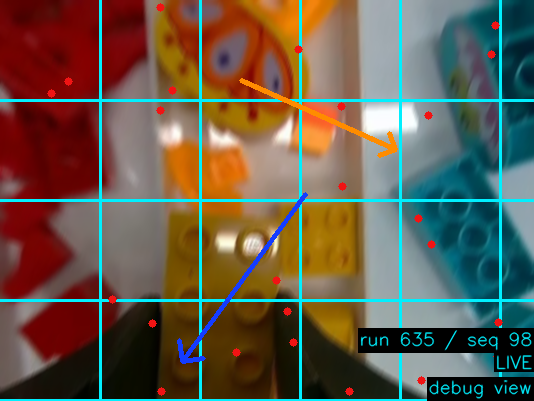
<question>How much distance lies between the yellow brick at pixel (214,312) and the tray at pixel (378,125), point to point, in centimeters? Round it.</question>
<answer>Roughly 13 cm</answer>
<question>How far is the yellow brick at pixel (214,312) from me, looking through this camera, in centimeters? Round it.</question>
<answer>Roughly 13 cm</answer>
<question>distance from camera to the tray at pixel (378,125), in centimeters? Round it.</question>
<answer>Roughly 22 cm</answer>
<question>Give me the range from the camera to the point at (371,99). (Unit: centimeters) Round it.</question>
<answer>Roughly 22 cm</answer>
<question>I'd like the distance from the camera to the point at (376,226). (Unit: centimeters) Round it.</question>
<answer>Roughly 23 cm</answer>
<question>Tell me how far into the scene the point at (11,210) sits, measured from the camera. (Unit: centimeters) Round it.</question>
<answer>Roughly 20 cm</answer>
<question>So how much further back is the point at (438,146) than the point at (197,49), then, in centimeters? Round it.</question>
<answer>Roughly 4 cm</answer>
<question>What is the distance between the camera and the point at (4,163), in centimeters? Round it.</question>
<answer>Roughly 20 cm</answer>
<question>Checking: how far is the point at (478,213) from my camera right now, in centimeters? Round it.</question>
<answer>Roughly 21 cm</answer>
